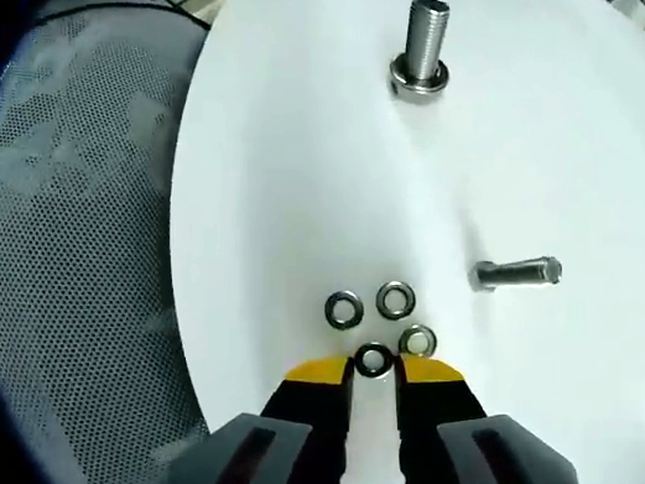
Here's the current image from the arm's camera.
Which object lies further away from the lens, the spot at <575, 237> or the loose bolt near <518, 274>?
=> The spot at <575, 237>
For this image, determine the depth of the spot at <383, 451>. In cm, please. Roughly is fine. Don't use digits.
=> Eleven centimetres
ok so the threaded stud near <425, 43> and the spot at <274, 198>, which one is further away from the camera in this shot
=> The spot at <274, 198>
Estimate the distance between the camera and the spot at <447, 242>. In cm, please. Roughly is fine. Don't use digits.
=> Thirteen centimetres
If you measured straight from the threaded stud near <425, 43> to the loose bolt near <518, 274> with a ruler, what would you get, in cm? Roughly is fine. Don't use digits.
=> Twelve centimetres
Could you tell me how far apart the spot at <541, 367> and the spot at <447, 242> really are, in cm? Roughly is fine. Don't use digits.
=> Ten centimetres
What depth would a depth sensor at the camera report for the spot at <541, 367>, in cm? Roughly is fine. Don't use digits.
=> Ten centimetres
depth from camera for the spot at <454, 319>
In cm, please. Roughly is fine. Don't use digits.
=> Twelve centimetres
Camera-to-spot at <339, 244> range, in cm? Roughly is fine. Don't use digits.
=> Fourteen centimetres
